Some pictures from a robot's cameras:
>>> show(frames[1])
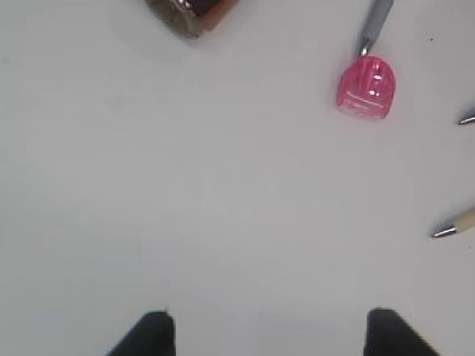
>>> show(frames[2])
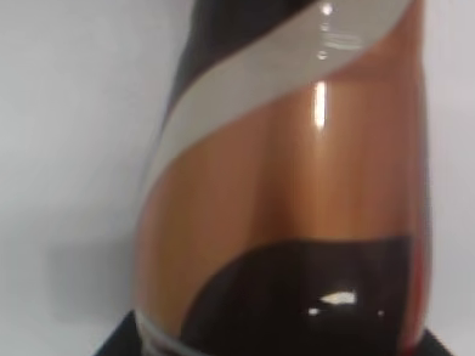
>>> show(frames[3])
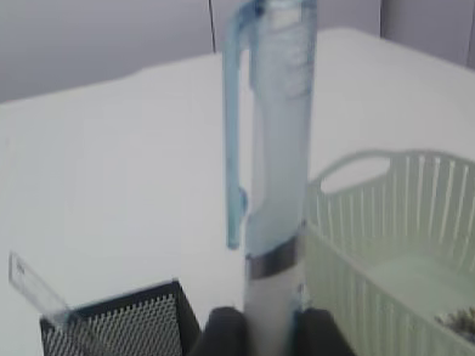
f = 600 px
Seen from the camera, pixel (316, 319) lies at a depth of 0.111 meters.
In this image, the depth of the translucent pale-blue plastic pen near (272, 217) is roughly 0.102 meters.
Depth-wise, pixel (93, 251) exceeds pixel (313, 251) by 0.144 meters.
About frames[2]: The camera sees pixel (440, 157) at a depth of 0.129 meters.
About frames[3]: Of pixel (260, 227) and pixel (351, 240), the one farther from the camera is pixel (351, 240).
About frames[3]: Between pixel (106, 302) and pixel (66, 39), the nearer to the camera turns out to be pixel (106, 302).
